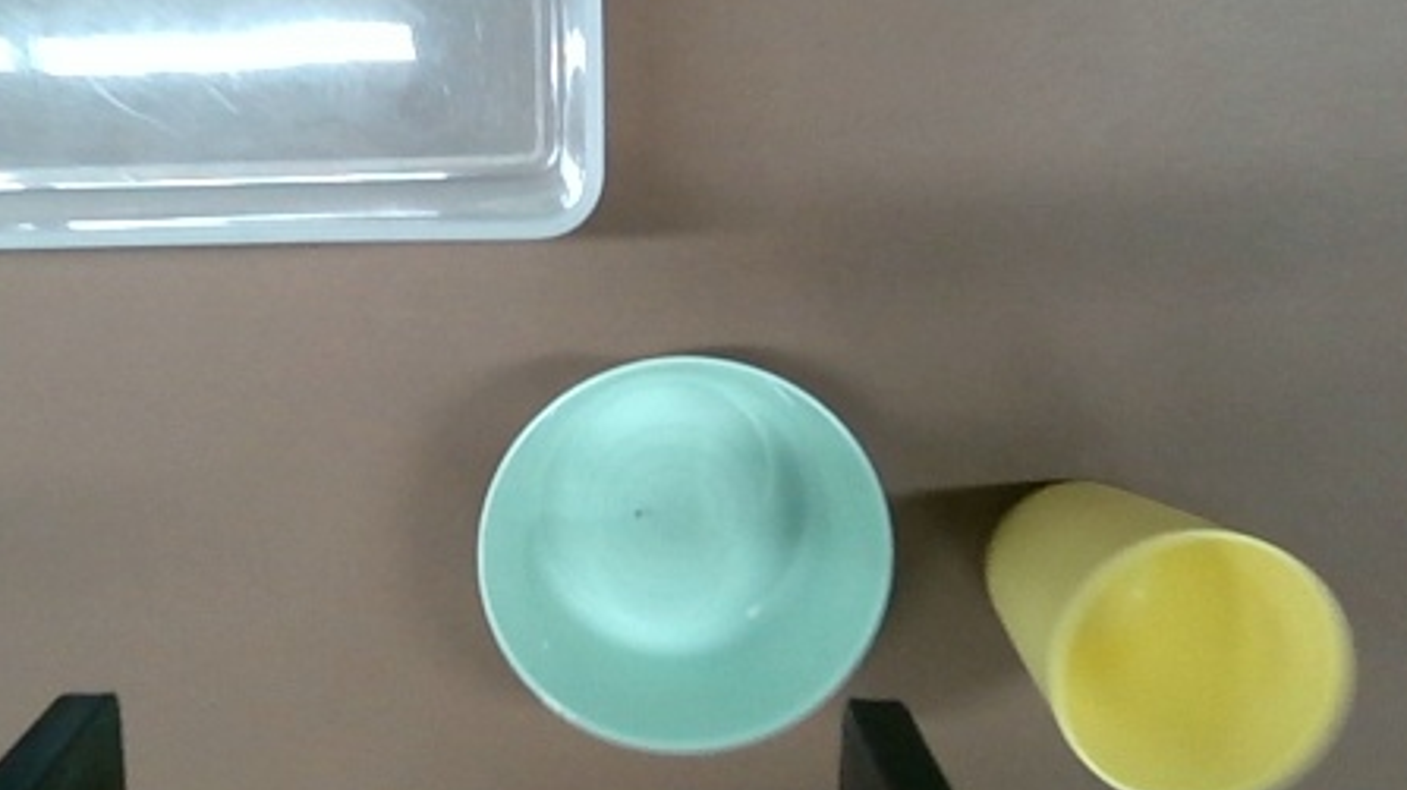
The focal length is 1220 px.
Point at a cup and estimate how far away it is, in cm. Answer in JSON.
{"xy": [684, 530], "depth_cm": 39.4}
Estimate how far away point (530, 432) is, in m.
0.358
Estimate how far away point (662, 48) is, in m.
0.377
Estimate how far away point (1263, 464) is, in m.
0.392
